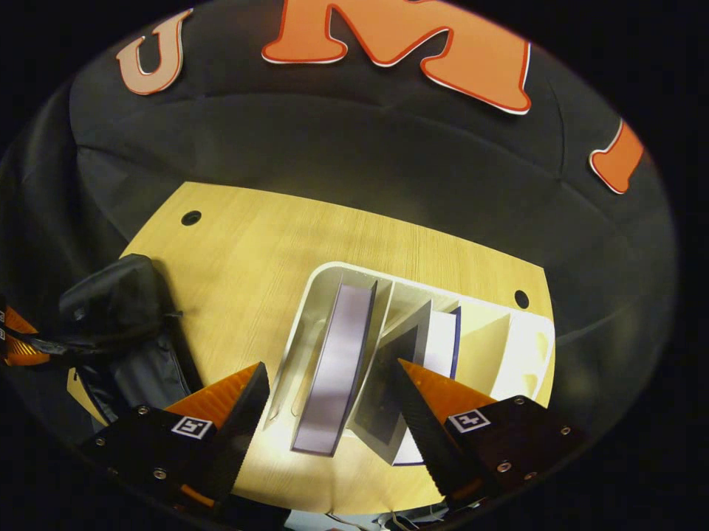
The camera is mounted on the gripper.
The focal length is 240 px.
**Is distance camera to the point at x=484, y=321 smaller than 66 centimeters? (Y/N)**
Y.

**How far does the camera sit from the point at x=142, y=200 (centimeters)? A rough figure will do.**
56 centimeters.

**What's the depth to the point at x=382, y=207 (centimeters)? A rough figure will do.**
51 centimeters.

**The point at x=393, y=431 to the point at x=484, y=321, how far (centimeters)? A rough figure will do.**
21 centimeters.

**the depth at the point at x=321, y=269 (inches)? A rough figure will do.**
10 inches.

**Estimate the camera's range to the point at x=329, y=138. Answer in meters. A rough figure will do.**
0.35 meters.

